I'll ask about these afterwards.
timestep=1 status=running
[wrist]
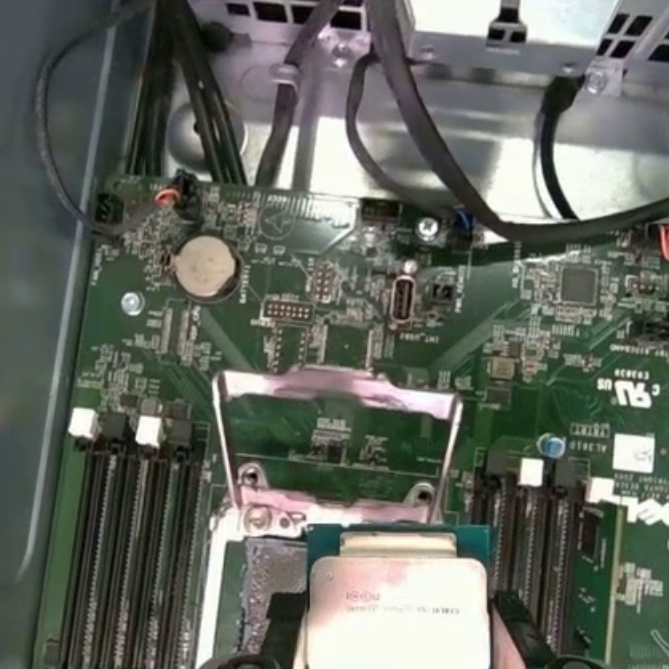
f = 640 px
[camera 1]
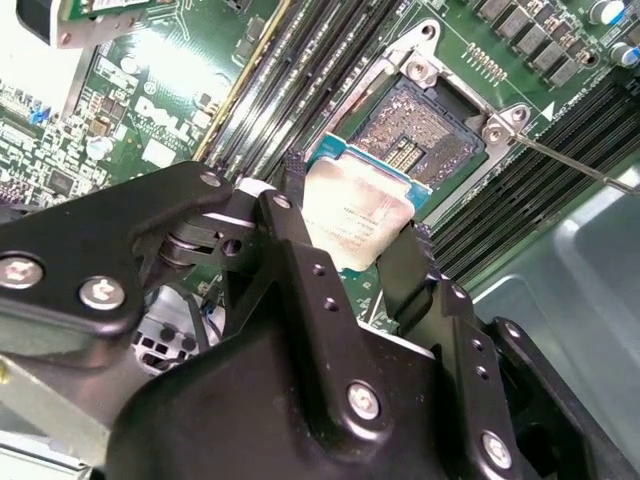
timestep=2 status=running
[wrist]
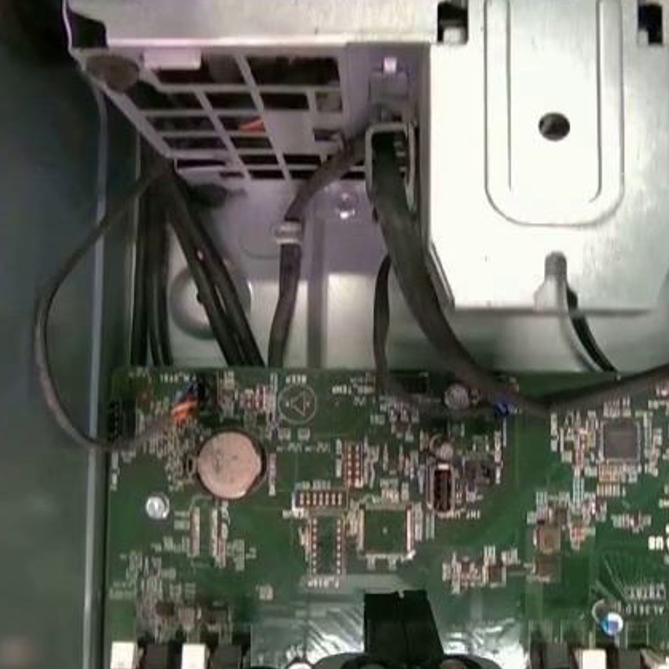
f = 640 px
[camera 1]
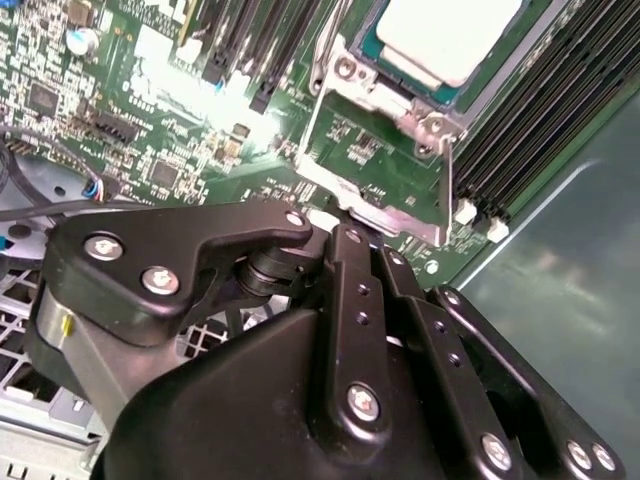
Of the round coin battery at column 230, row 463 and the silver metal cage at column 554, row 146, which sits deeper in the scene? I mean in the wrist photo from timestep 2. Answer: the round coin battery
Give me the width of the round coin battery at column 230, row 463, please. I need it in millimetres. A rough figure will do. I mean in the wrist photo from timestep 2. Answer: ~22 mm
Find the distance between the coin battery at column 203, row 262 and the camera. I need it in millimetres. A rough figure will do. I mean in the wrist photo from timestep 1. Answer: ~205 mm
